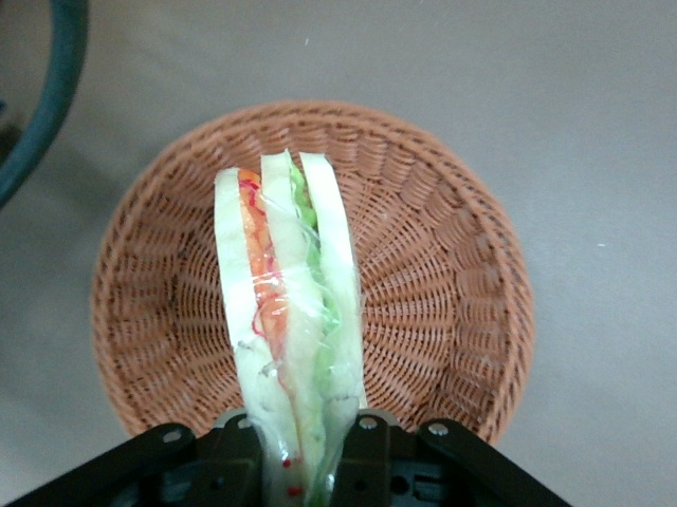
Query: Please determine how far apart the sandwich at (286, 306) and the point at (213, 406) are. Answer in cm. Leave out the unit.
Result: 23.7
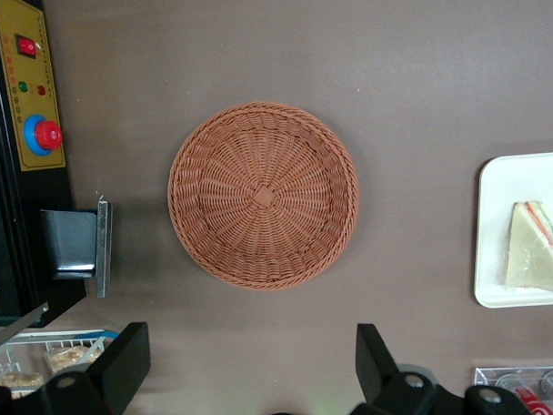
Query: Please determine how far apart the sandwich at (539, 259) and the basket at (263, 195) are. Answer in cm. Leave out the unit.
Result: 48.0
